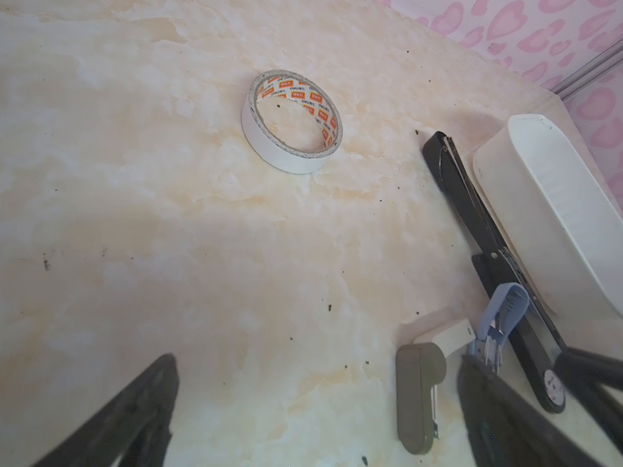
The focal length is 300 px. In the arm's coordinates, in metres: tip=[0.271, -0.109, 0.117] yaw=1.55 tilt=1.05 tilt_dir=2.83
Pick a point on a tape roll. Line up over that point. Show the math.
Tape roll: at (278, 84)
Spot straight below the gripper: (231, 378)
Gap right in the picture: about 0.009 m
Gap up in the picture: about 0.227 m
Picture right, in the arm's axes = (cos(yaw), sin(yaw)) = (cos(1.55), sin(1.55)) = (0.021, 1.000)
Picture up, in the arm's axes = (-sin(yaw), cos(yaw)) = (-1.000, 0.021)
Move = gap right * picture right + gap up * picture up = 0.009 * (0.021, 1.000) + 0.227 * (-1.000, 0.021) = (-0.227, 0.014) m
Goal = tip + move = (0.271, -0.109) + (-0.227, 0.014) = (0.044, -0.095) m
Distance to move = sqrt((-0.227)^2 + 0.014^2) = 0.227 m
Lined up before moving (within 0.02 m)? 0.227 >= 0.02, so no
